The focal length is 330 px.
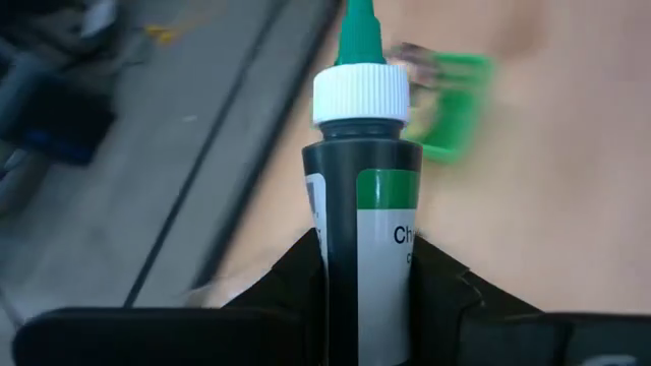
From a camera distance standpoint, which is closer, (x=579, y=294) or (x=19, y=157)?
(x=579, y=294)

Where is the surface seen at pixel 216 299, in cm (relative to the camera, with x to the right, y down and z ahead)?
(-14.9, 15.0, 43.5)

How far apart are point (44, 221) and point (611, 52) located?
125.13 inches

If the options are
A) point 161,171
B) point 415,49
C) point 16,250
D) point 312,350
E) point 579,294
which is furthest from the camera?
point 16,250

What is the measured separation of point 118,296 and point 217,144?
0.978m

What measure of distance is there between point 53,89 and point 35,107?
0.181 metres

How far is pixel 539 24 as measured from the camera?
376 mm

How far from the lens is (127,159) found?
221.8 centimetres

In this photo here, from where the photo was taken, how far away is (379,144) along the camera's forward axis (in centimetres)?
7.7

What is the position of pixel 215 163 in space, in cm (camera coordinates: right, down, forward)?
(-62.5, -12.8, 181.5)

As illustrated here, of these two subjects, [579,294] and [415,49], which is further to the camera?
[415,49]

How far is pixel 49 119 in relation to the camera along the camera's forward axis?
2258mm

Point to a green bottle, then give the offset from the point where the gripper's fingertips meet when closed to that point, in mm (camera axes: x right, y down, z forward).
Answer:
(363,244), offset (-2, -5, -32)

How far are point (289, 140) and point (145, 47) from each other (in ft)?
9.291

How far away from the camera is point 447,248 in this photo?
1.105ft

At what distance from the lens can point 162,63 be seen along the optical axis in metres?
2.461

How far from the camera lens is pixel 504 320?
0.157ft

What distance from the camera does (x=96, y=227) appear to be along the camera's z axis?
2.093 meters
